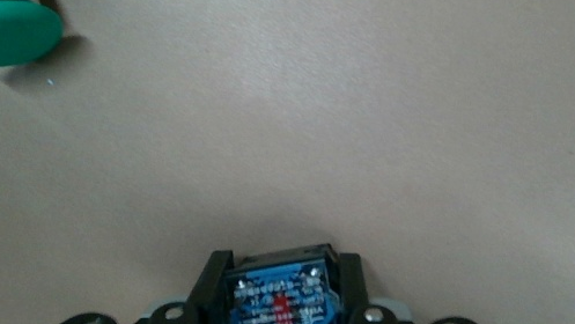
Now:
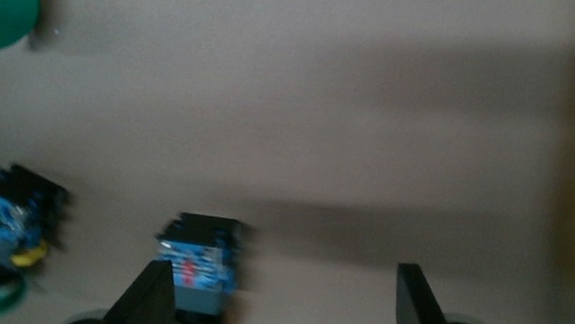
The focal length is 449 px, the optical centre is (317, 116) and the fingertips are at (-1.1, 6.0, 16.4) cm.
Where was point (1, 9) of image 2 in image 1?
[8, 32]
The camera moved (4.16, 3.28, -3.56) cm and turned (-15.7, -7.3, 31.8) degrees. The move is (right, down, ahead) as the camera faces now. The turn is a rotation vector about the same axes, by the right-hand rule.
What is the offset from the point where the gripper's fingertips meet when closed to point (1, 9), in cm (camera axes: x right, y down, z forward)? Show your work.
Match in image 1: (8, 32)
Lens distortion: small
Corrected for the turn = (8, 32) rotated by (15.7, 7.3, -31.8) degrees = (45, 74)
Disparity in y = 74 - 9 = 65 px
Pixels from centre = 74 - 116 = -42 px
Depth = (focal length * move down - pixels from centre * move ahead) / disparity = (449 * 3.28 - (-42) * (-3.56)) / 65 = (1472.72 - 149.52) / 65 = 1323.2 / 65 = 20.4 cm
Right of the camera: about -14.6 cm
Down from the camera: about -4.9 cm
Offset = (right, down, depth) - fingertips = (-14.6, -4.9, 20.4) - (-1.1, 6.0, 16.4) = (-13.5, -10.9, 4.0) cm
Between the fingers? no
